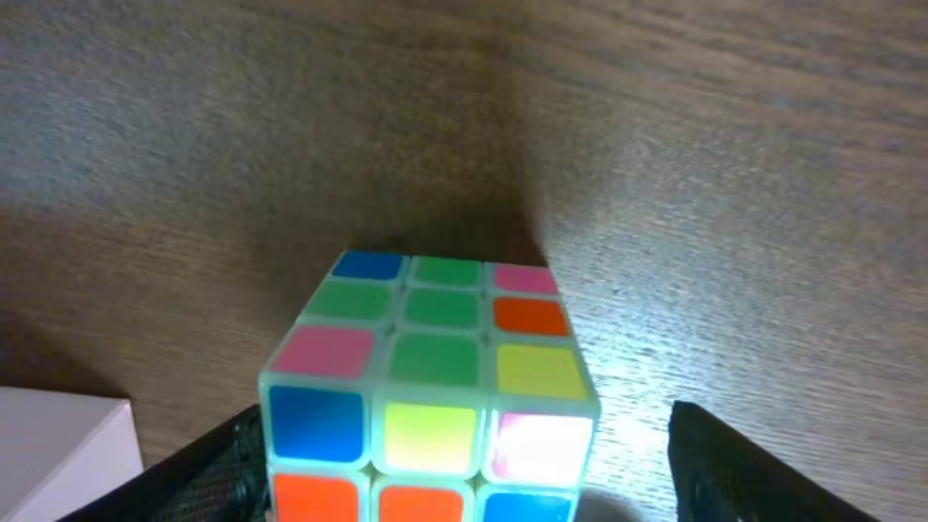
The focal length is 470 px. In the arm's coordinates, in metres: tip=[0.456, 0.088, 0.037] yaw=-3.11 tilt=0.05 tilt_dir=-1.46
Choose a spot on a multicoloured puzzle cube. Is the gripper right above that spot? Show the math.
Multicoloured puzzle cube: pixel (429, 403)
Where the gripper would land: (458, 432)
Offset right in the image ≈ -0.004 m
Offset up in the image ≈ 0.018 m
Image right, in the arm's axes = (cos(yaw), sin(yaw)) = (cos(-3.11), sin(-3.11)) = (-1.000, -0.032)
Image up, in the arm's axes = (-sin(yaw), cos(yaw)) = (0.032, -1.000)
Move = offset right × image right + offset up × image up = -0.004 × (-1.000, -0.032) + 0.018 × (0.032, -1.000) = (0.005, -0.018) m
New position = tip + move = (0.456, 0.088) + (0.005, -0.018) = (0.461, 0.070) m
Length of the move = √(0.005² + (-0.018)²) = 0.019 m
Lined up (within 0.02 m)? 0.019 < 0.02, so yes
